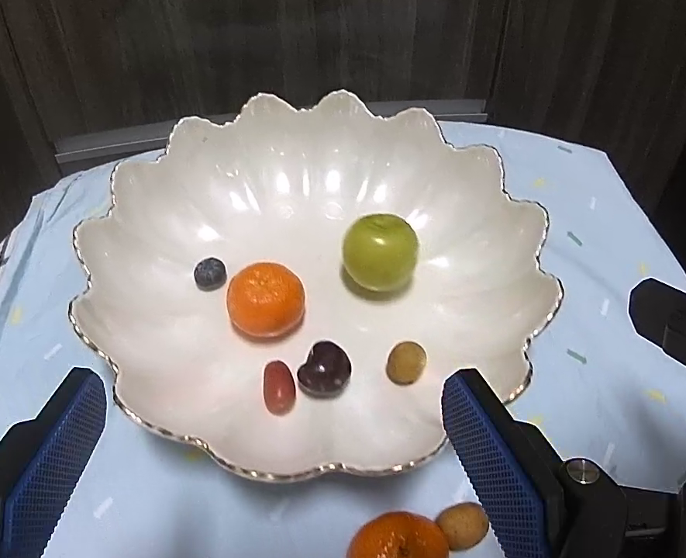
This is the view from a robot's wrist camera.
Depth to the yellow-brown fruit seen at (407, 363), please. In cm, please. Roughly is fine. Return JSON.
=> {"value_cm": 26}
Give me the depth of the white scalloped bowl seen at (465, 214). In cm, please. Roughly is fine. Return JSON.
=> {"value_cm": 33}
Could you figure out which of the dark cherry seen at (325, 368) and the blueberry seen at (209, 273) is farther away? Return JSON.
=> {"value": "blueberry"}
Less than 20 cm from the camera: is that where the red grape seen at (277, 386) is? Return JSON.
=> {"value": false}
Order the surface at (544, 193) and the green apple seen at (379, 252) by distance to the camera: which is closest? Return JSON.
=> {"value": "green apple seen at (379, 252)"}
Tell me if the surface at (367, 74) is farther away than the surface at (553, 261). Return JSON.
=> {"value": true}
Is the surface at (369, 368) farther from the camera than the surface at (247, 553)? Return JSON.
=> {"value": true}
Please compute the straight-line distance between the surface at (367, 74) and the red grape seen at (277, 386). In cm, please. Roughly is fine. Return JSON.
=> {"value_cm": 42}
